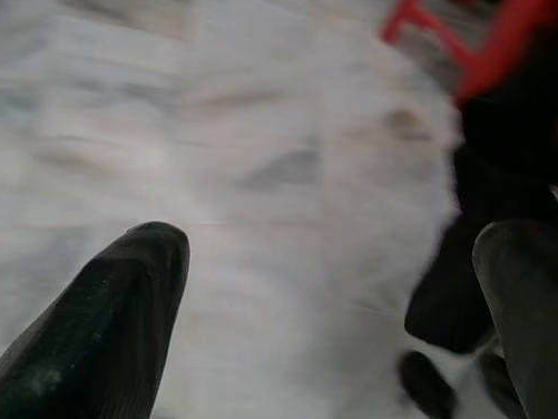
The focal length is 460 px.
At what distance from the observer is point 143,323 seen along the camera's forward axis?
7.4 centimetres

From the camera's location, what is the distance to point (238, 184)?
0.92 metres

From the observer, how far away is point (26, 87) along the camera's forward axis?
3.212ft

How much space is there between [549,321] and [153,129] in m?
0.96

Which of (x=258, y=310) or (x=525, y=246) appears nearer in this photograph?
(x=525, y=246)

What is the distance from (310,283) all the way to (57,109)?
63.6cm

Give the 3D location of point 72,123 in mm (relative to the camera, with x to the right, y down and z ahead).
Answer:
(-423, -178, 949)

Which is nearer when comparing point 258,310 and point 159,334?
point 159,334

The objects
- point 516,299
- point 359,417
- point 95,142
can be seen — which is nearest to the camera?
point 516,299

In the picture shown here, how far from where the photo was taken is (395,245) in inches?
35.59

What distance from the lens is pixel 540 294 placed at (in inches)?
2.88

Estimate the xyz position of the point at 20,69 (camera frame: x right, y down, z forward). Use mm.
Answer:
(-555, -301, 998)

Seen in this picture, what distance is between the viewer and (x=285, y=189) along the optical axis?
0.93m

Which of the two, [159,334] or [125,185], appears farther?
[125,185]

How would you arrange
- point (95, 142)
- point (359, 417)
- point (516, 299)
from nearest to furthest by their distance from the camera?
point (516, 299) → point (359, 417) → point (95, 142)

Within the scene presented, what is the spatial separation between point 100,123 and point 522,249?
3.227ft

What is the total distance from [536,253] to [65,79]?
1087 millimetres

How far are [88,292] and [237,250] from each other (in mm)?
801

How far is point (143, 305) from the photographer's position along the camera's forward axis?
0.240ft

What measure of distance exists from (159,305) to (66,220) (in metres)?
0.87

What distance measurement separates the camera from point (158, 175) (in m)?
0.91

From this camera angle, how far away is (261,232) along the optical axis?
883 mm

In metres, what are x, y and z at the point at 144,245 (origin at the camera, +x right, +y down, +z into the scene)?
(-0.025, 0.007, 0.083)
